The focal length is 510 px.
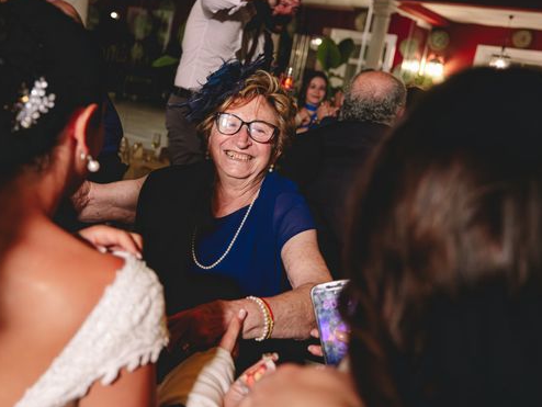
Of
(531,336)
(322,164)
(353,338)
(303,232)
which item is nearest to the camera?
(531,336)

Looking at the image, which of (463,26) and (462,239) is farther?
(463,26)

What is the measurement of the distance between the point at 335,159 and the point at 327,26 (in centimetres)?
1062

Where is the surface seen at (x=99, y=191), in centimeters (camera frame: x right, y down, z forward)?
(-69, -5, 201)

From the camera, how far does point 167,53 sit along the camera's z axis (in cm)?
871

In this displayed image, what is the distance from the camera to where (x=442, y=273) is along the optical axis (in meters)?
0.54

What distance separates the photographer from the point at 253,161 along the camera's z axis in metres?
1.91

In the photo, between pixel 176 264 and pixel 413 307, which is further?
pixel 176 264

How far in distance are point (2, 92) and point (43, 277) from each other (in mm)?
292

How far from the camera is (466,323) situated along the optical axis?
0.53m

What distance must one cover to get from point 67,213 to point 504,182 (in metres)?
1.75

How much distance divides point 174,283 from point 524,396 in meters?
1.36

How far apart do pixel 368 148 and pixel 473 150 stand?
213 centimetres

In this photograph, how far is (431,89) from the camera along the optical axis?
58 centimetres

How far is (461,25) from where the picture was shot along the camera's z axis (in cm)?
1287

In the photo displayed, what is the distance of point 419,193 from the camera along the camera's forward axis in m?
0.54

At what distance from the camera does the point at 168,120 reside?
10.2 feet

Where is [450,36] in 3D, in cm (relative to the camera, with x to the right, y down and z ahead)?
(447, -418, 1306)

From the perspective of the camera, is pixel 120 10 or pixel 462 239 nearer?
pixel 462 239

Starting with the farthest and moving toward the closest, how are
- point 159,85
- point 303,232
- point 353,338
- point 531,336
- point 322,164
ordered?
point 159,85
point 322,164
point 303,232
point 353,338
point 531,336

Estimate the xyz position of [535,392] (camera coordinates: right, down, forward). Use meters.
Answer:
(0.26, 0.18, 0.52)

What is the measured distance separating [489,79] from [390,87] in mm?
2295

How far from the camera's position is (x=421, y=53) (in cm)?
1321
